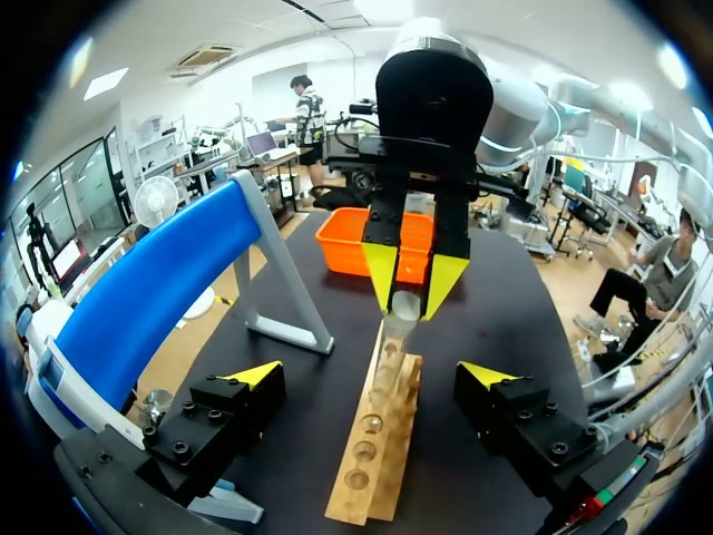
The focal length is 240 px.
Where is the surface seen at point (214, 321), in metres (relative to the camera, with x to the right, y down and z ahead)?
(-1.073, 0.298, 1.387)

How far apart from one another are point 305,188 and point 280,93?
341.7 cm

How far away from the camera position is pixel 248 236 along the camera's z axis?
8.45 inches

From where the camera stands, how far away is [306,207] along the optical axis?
266.5 centimetres

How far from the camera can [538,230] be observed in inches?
68.63

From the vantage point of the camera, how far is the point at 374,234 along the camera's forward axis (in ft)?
0.561

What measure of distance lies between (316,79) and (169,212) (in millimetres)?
4803

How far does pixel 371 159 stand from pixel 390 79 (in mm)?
68

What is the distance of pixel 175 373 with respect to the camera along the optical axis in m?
1.037

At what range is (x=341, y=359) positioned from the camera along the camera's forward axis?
0.348 meters

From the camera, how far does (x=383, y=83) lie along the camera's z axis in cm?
10.7

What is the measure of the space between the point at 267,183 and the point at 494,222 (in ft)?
8.516

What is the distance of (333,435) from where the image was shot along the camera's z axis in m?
0.256

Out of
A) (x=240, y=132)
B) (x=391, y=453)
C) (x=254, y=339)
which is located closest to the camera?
(x=391, y=453)

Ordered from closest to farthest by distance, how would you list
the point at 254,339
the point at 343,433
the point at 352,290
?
the point at 343,433
the point at 254,339
the point at 352,290

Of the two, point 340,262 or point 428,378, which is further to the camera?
point 340,262

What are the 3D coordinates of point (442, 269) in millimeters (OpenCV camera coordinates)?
(54, -7, 164)

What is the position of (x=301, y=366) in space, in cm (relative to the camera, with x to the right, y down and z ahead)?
(-10.2, 13.4, 33.6)

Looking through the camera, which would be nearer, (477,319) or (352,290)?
(477,319)

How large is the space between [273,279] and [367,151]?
400mm

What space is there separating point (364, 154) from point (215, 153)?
3.630 metres

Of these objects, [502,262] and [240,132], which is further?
[240,132]

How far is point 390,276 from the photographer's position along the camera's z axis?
0.173m
